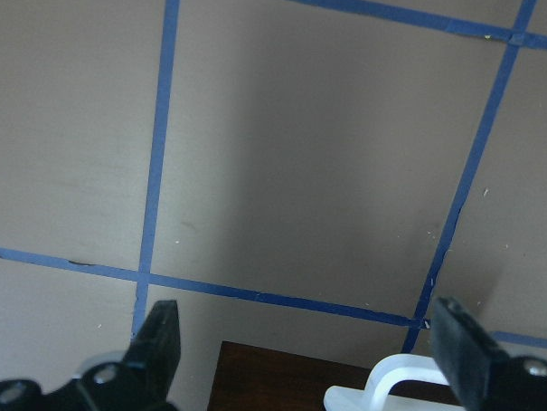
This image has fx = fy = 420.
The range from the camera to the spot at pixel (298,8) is 11.7 inches.
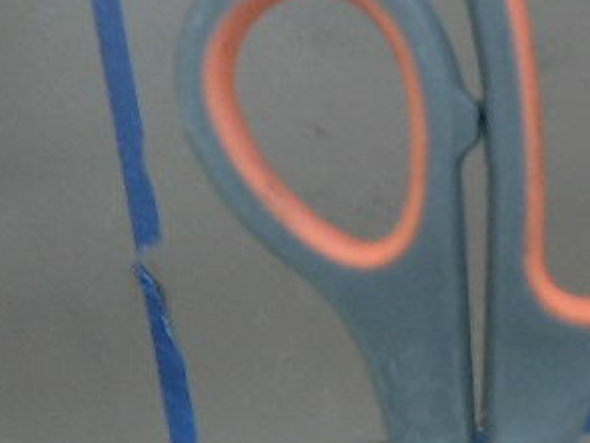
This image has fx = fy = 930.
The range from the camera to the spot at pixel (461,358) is 5.6 inches.
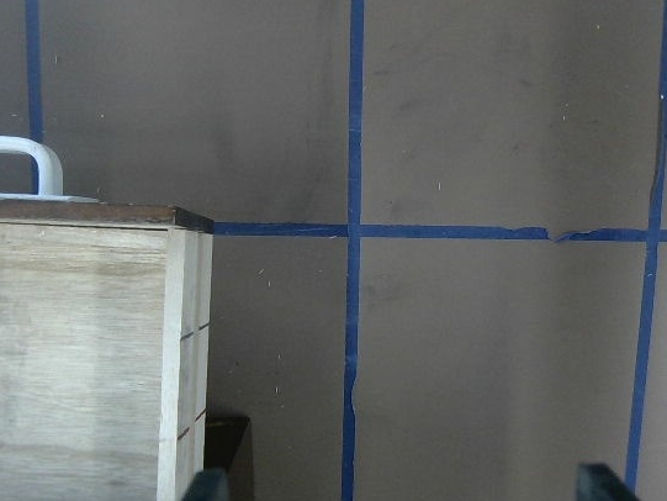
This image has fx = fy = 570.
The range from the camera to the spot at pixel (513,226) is 17.6 inches.
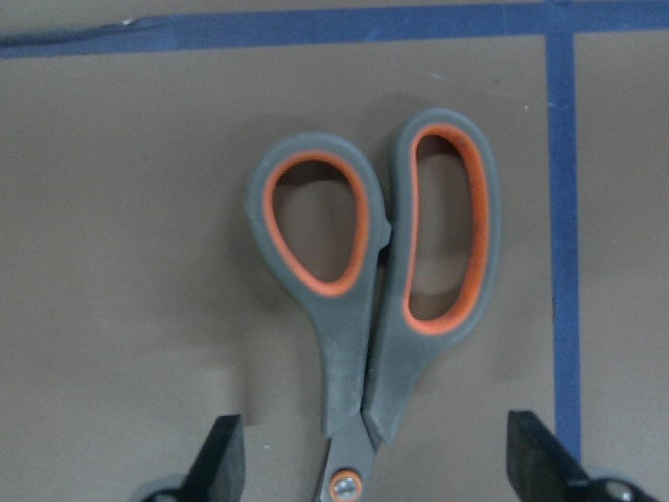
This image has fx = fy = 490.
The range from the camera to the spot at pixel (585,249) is 6.5 inches.
